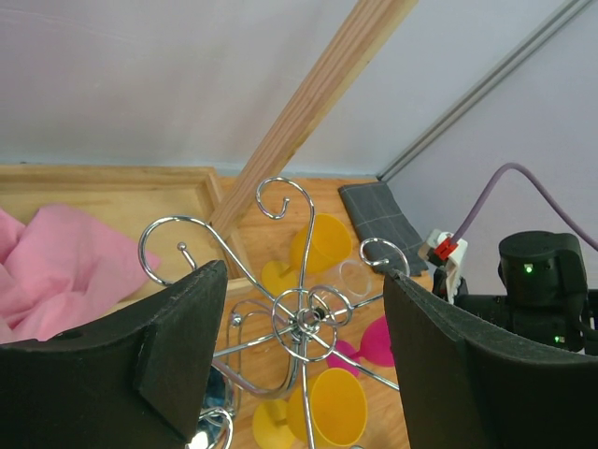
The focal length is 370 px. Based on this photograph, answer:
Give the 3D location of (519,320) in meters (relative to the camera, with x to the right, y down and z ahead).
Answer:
(0.226, 0.097, 0.379)

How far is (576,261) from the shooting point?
1.109 ft

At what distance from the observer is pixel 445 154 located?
3.102ft

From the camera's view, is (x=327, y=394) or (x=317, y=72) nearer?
(x=317, y=72)

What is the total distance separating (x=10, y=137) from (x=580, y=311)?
0.727m

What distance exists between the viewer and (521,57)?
30.67 inches

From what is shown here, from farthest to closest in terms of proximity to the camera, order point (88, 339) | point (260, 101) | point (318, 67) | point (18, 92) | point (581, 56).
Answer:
point (581, 56), point (260, 101), point (18, 92), point (318, 67), point (88, 339)

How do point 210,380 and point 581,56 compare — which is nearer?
point 210,380

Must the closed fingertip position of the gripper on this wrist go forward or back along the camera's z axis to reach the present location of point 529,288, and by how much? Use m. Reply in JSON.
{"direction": "forward", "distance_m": 0.210}

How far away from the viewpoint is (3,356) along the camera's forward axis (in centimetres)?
4.3

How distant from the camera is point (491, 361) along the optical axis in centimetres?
6.3

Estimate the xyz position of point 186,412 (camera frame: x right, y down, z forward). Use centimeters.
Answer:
(-3.4, 5.4, 10.5)

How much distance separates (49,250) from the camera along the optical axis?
0.440 meters

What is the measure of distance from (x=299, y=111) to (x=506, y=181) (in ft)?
2.042

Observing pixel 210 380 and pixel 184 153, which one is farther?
pixel 184 153

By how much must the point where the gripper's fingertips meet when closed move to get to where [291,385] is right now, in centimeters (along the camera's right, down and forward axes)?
(-1.0, 11.4, 15.5)

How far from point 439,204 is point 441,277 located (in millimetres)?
576

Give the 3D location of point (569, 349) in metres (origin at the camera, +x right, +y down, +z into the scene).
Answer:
(0.258, 0.119, 0.352)

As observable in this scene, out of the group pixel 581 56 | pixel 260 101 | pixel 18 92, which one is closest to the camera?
pixel 18 92

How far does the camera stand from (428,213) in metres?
0.990

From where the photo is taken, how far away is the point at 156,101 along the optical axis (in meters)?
0.552

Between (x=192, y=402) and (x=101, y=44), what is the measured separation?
486 millimetres

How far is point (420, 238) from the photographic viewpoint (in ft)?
3.095

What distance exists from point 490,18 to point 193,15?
1.795ft

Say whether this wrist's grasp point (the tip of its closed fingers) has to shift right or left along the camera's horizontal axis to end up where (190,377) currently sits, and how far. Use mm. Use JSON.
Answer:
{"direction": "left", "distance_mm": 33}

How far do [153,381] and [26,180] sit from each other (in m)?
0.556

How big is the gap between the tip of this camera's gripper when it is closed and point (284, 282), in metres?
0.528
